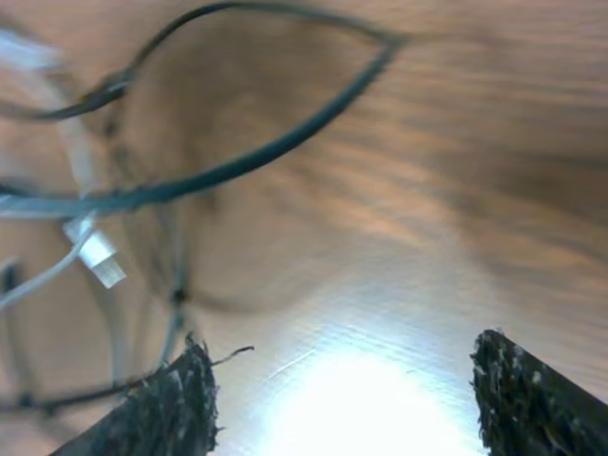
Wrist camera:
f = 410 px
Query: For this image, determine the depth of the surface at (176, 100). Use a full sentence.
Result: From the lens, the surface at (176, 100) is about 10.8 inches away.
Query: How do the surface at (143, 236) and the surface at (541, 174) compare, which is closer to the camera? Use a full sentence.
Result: Comparing how far the surface at (143, 236) and the surface at (541, 174) are from the camera, the nearer is the surface at (541, 174).
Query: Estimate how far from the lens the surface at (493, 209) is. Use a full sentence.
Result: From the viewpoint of this photo, the surface at (493, 209) is 7.3 inches away.
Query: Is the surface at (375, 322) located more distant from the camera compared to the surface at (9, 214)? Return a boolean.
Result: false
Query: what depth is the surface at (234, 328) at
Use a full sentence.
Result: Looking through the camera, the surface at (234, 328) is about 9.4 inches away.
